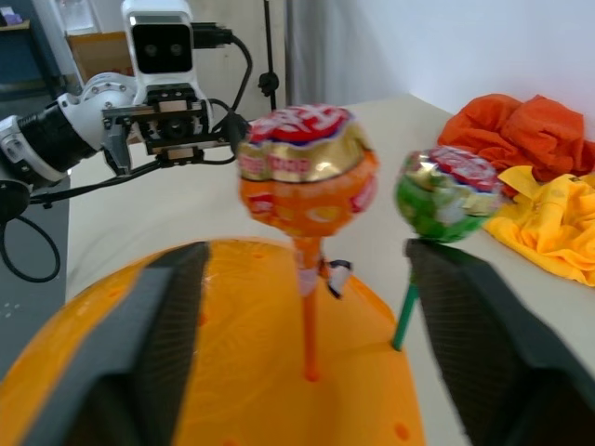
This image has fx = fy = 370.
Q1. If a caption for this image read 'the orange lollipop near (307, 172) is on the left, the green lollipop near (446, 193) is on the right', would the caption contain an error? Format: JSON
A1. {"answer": "no"}

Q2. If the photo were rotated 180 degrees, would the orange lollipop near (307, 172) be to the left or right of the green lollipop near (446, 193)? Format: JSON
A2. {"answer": "right"}

